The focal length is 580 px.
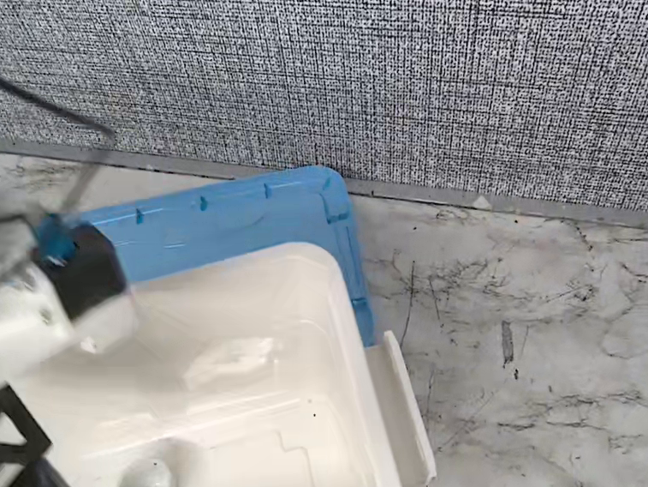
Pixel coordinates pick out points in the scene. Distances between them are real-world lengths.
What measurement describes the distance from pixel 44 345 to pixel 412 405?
0.669ft

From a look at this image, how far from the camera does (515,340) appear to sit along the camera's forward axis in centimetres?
52.4

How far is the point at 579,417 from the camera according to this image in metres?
0.474

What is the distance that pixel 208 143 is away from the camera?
0.739m

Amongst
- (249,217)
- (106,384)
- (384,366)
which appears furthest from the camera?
(249,217)

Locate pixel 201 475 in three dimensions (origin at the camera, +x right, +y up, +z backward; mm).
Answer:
(-107, -190, -485)

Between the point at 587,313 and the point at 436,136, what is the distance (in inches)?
9.15

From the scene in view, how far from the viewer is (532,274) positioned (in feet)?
1.859

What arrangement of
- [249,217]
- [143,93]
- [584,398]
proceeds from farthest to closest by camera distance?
[143,93] > [249,217] > [584,398]

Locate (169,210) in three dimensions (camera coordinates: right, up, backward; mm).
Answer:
(-175, 32, -664)

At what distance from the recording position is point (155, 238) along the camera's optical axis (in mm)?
649

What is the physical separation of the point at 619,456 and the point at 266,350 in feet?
0.980

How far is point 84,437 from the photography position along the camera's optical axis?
20.37 inches

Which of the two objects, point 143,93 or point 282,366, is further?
point 143,93

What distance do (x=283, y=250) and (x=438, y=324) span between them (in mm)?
212

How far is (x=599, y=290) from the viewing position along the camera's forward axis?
1.793 ft

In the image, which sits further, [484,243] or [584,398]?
[484,243]

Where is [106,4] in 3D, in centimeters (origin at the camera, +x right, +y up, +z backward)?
(-22.9, 23.2, -64.1)

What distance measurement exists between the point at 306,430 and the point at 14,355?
302 mm

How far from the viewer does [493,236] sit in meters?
0.600

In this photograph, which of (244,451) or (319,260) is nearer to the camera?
(319,260)

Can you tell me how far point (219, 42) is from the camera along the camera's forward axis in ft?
2.079

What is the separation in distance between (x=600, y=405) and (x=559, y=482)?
2.99 inches
